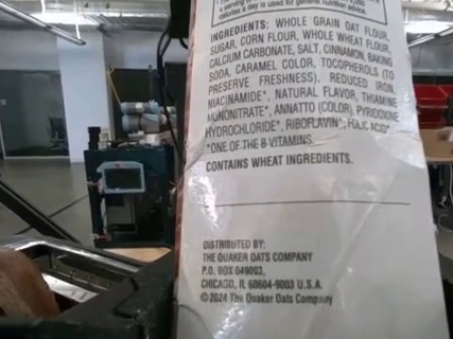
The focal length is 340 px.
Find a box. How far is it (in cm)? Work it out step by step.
Location: (443, 140)
Edges: (443, 128), (444, 156)
Size in pixels = sqrt((444 - 443)^2 + (156 - 128)^2) = 28 px
Real size ≈ 23.7 cm
Distance from the camera = focal length * real size / size in pixels = 340 * 23.7 / 28 = 287.8 cm
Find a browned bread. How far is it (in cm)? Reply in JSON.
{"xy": [2, 288], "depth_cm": 19.7}
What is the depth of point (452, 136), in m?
2.897
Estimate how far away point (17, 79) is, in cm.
476.0
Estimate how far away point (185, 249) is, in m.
0.070
